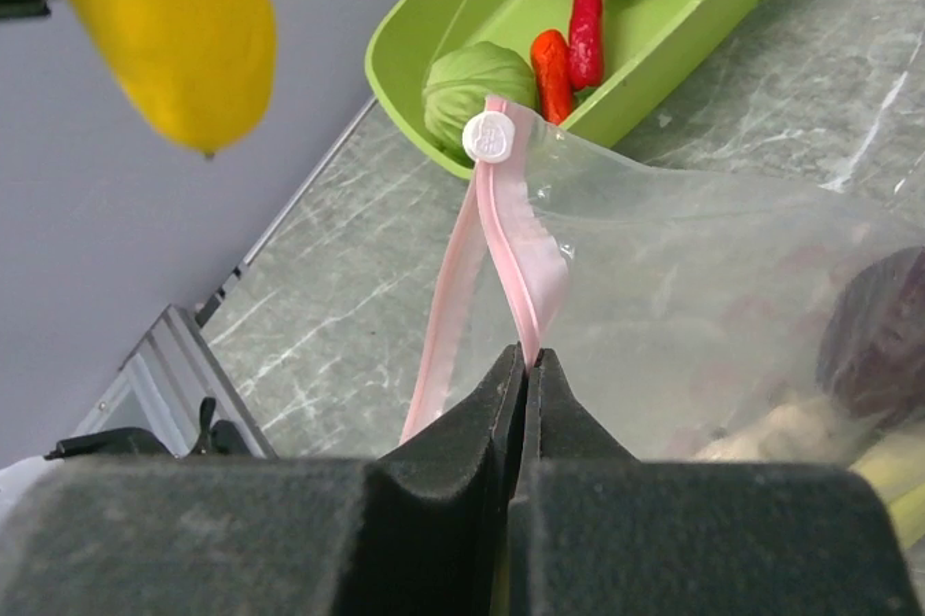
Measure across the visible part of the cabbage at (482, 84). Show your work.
True size ~ 9.9 cm
Edges: (427, 129), (519, 56)
Size in pixels = sqrt((519 - 427)**2 + (129 - 56)**2) = 117 px
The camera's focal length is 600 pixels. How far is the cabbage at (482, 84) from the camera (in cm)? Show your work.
Distance from the camera = focal length * true size / size in pixels = 600 * 9.9 / 117 = 50.8 cm
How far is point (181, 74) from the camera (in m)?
0.219
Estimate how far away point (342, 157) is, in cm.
65.3
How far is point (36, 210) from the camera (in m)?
0.553
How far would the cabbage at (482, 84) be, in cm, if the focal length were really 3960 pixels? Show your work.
Distance from the camera = focal length * true size / size in pixels = 3960 * 9.9 / 117 = 335.1 cm
